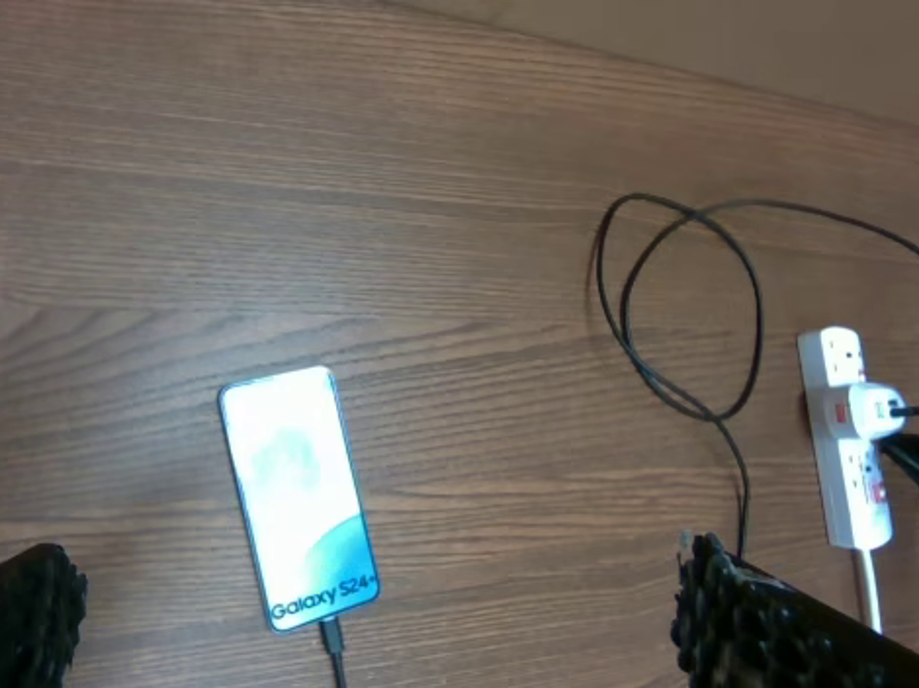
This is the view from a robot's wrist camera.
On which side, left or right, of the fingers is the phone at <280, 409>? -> left
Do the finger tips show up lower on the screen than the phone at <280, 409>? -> yes
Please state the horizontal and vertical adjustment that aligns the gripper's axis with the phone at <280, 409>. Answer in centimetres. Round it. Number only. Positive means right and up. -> -7, -14
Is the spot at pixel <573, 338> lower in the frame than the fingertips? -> no
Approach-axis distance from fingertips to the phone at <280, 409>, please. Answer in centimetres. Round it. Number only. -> 28
